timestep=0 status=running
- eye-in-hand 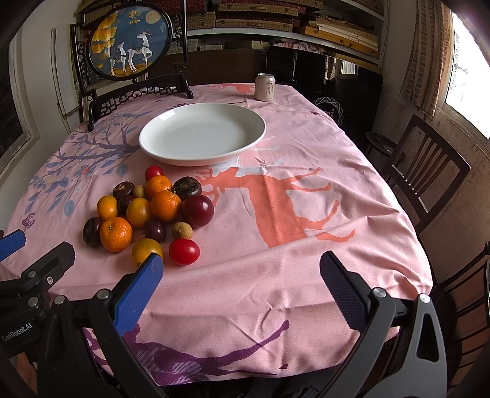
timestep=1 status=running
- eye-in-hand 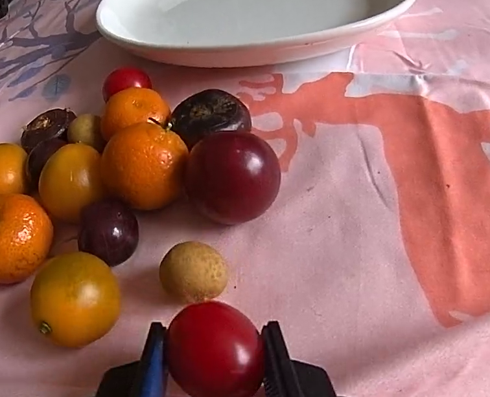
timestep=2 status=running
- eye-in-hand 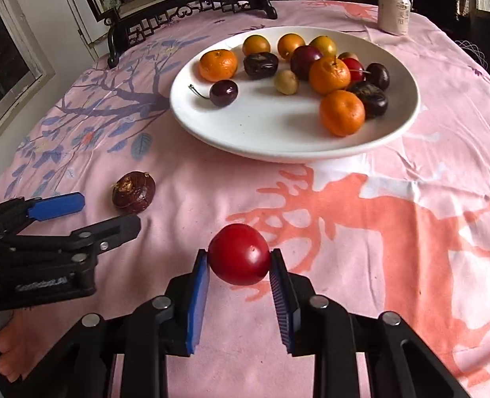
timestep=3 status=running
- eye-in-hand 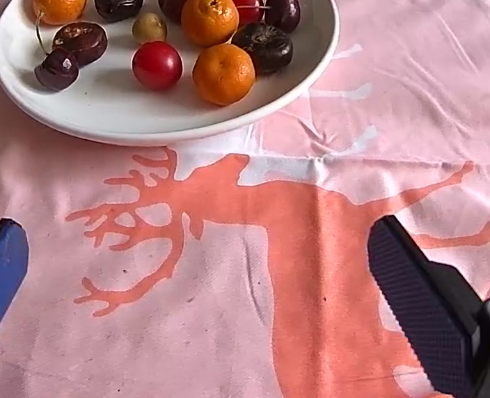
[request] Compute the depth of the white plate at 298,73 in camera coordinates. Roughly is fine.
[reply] 263 mm
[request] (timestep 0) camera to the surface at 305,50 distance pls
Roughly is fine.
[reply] 996 mm
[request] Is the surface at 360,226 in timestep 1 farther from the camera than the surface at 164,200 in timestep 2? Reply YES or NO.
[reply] NO
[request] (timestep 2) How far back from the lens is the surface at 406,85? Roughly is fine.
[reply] 184 mm
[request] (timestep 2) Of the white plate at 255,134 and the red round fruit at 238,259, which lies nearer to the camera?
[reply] The red round fruit
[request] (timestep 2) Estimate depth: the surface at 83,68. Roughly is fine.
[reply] 1051 mm
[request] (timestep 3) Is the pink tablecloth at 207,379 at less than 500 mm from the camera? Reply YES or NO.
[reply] YES
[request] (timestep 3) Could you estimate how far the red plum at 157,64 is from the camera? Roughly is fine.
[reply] 251 mm
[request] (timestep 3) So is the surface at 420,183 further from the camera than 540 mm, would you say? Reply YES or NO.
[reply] NO
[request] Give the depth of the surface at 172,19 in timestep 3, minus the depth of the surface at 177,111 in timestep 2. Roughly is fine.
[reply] 104 mm
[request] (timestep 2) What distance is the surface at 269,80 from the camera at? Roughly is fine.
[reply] 249 mm
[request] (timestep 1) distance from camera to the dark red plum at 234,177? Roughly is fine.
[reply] 153 mm
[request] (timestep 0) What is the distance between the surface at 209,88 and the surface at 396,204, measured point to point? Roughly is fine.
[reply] 732 mm
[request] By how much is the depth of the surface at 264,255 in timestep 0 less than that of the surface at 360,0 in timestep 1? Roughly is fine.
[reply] 101 mm
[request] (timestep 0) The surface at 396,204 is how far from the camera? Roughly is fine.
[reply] 253 mm
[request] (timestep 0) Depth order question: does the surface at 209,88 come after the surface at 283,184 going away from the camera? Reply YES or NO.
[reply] YES
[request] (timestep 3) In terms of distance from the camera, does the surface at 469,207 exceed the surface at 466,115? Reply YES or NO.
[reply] NO
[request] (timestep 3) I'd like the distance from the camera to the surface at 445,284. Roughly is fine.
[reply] 86 mm
